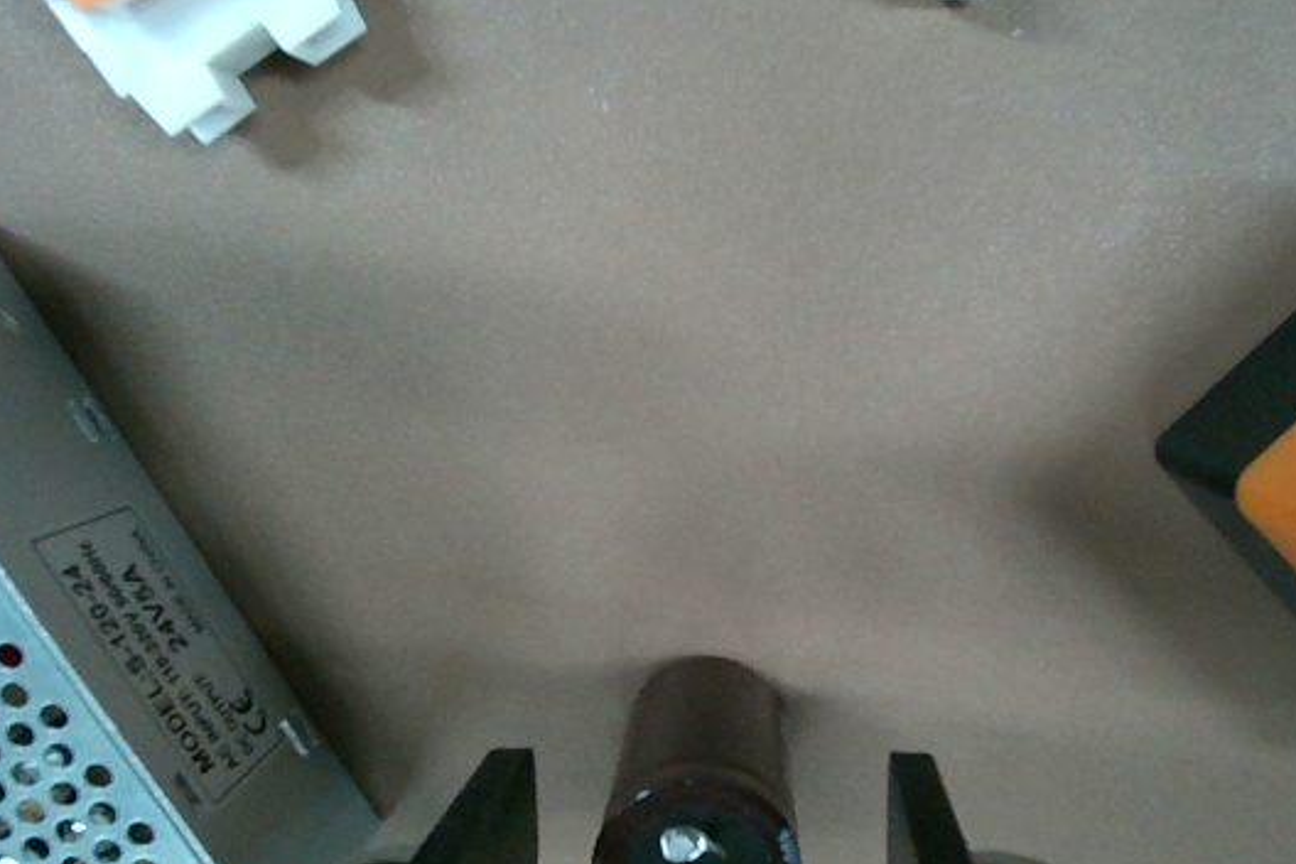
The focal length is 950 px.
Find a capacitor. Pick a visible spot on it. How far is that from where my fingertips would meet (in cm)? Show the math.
Where the fingertips would meet: pixel (709, 831), depth: about 16.4 cm
Capacitor: pixel (698, 818), depth: about 13.4 cm
Forward = object depth - fingertip depth = 13.4 - 16.4 = -3.0 cm
Right of the fingertips: about 0.0 cm
Down from the fingertips: about -1.3 cm
Straight-line distance = sqrt(forward^2 + right^2 + down^2) = sqrt((-3.0)^2 + 0.0^2 + (-1.3)^2) = 3.3 cm
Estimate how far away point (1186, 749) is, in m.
0.182
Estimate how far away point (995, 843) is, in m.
0.185
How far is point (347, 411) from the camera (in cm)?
16.5
